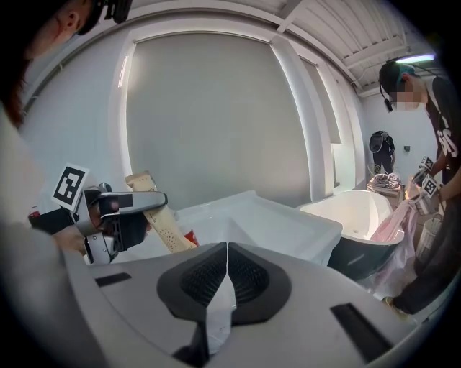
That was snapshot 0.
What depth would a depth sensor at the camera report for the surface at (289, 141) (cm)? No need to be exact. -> 87 centimetres.
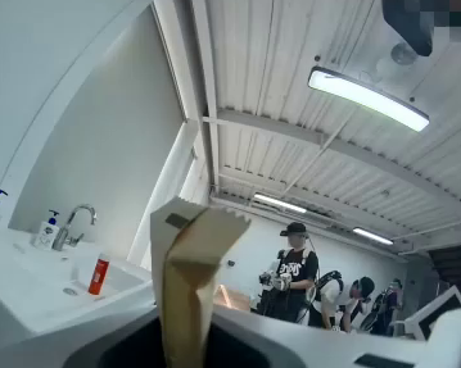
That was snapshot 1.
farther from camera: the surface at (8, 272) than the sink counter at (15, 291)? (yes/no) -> Yes.
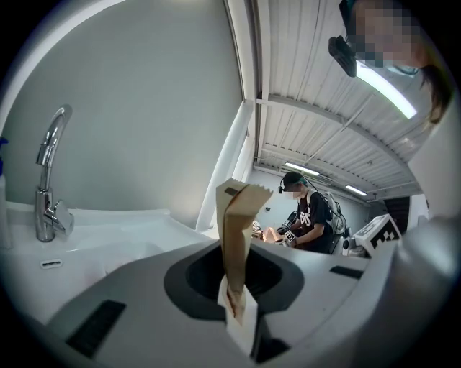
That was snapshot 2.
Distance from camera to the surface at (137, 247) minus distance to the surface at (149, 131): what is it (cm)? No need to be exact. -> -17 centimetres.
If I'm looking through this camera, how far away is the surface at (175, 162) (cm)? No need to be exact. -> 67 centimetres.
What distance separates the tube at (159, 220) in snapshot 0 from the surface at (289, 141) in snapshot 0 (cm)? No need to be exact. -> 106 centimetres.
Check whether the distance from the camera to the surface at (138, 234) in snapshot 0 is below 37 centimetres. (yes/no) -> Yes.
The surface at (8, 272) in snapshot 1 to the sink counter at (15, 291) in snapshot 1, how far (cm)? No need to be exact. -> 12 centimetres.
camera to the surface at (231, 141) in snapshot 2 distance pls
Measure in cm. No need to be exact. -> 139 centimetres.
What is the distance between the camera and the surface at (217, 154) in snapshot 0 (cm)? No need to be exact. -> 70 centimetres.
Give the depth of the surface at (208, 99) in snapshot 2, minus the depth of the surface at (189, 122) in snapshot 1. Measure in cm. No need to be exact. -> -172 centimetres.
